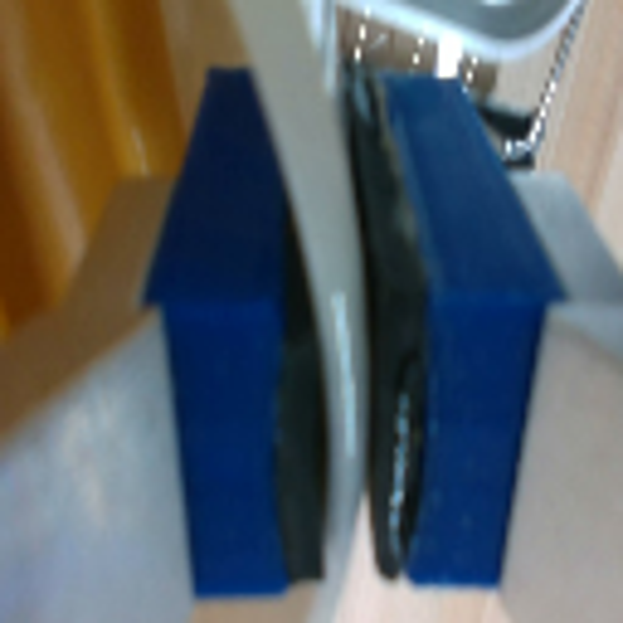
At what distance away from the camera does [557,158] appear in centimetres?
31.2

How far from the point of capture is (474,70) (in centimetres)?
30.6

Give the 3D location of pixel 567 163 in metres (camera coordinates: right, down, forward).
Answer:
(0.131, -0.057, 0.313)

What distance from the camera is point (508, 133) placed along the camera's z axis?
305mm

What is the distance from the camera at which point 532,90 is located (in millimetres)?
307

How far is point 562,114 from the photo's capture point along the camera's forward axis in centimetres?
30.5

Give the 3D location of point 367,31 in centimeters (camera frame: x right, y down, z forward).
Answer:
(2.7, -10.4, 30.1)

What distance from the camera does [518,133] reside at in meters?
0.31

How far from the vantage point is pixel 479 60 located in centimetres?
30.5

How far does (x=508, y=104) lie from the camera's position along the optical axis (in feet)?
1.02

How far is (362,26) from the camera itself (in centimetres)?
29.9
